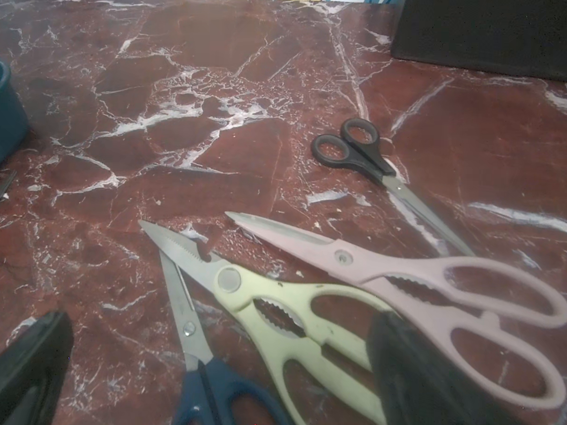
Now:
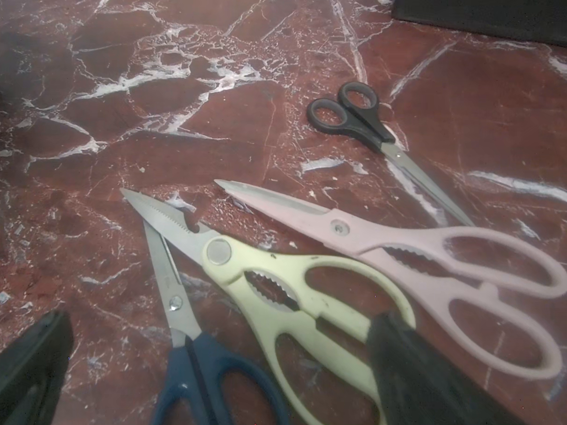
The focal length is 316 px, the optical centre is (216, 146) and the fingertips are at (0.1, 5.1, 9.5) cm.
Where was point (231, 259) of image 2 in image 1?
[241, 287]
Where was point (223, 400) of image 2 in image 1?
[233, 422]
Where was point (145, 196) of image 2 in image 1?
[161, 227]
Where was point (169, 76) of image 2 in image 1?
[183, 115]
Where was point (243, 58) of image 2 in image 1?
[251, 97]
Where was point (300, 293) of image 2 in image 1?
[306, 320]
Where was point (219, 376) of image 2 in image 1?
[230, 400]
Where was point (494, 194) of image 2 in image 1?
[495, 225]
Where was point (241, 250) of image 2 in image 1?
[250, 278]
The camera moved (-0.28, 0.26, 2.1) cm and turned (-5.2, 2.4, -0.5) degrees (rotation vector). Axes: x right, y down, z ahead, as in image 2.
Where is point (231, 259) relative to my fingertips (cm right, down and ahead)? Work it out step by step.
In image 1: (241, 287)
Lens distortion: small
Without the rotation = (241, 287) rotated by (5.2, -2.4, 0.5) degrees = (226, 254)
Disparity in x = 226 − 231 = -5 px, too small to triangulate
Depth by eye ≈ 19.4 cm
Right of the camera ≈ 0.9 cm
Down from the camera ≈ 6.5 cm
Offset = (right, down, depth) − fingertips = (0.9, 6.5, 19.4) − (0.1, 5.1, 9.5) = (0.8, 1.4, 9.9) cm
Between the fingers? no
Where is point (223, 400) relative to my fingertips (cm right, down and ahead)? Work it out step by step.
In image 1: (233, 422)
Lens distortion: small
Without the rotation = (233, 422) rotated by (5.2, -2.4, 0.5) degrees = (217, 375)
Disparity in y = 375 − 400 = -25 px
Pixels from centre = 375 − 146 = 229 px
Depth = (focal length × move down − pixels from centre × move ahead) ÷ disparity = (316 × 0.26 − 229 × 2.1) ÷ (-25) = (82.16 − 480.9) ÷ (-25) = -398.74 ÷ (-25) = 15.9 cm
Right of the camera ≈ 0.3 cm
Down from the camera ≈ 11.9 cm
Offset = (right, down, depth) − fingertips = (0.3, 11.9, 15.9) − (0.1, 5.1, 9.5) = (0.2, 6.8, 6.4) cm
Between the fingers? no
